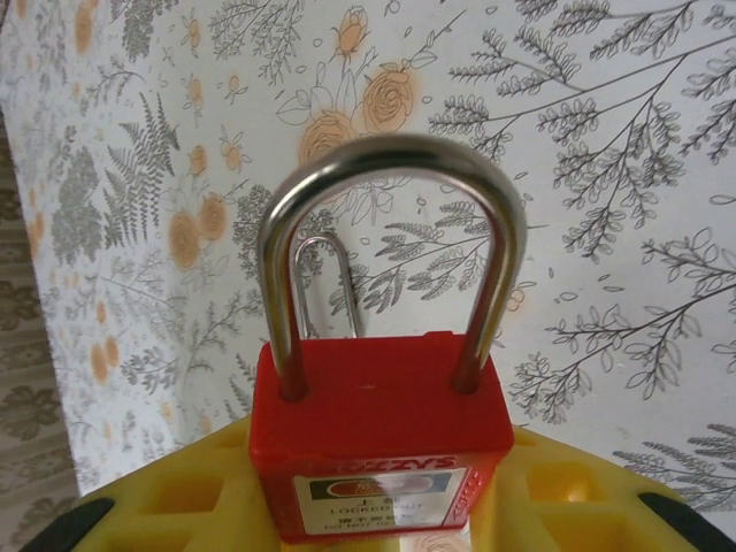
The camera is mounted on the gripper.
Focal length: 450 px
Measured from the camera, the closer of point <713, 468> and point <93, 526> is point <93, 526>.
In this image, point <22, 139> is behind point <562, 321> by roughly 38 centimetres.
In this photo, of point <628, 391> and point <199, 20>, the one closer to the camera is point <628, 391>.
From the lens, point <46, 470> is about 56 centimetres away.
The vector from point <199, 20> to point <713, 468> has a length of 33 centimetres.
As the crow flies, point <93, 526> to point <22, 139> is 63 centimetres.
